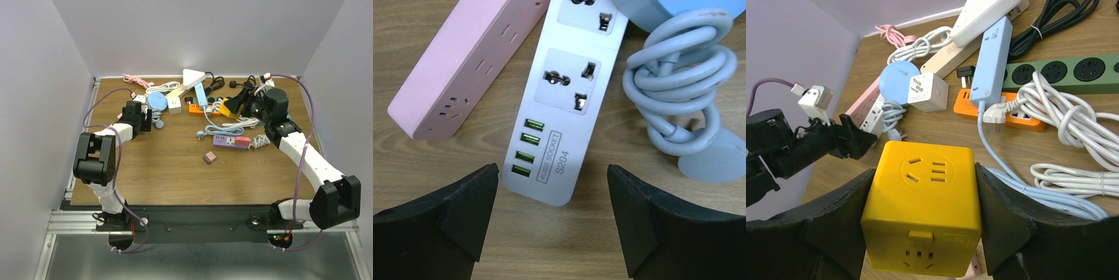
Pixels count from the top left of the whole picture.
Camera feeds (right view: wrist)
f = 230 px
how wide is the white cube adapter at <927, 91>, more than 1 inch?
yes
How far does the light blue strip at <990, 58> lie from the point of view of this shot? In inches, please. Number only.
14.8
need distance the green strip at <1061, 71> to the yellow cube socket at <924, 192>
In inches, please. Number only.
12.4
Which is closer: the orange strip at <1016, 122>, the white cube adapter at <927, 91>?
orange strip
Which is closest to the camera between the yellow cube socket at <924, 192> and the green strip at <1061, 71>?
yellow cube socket
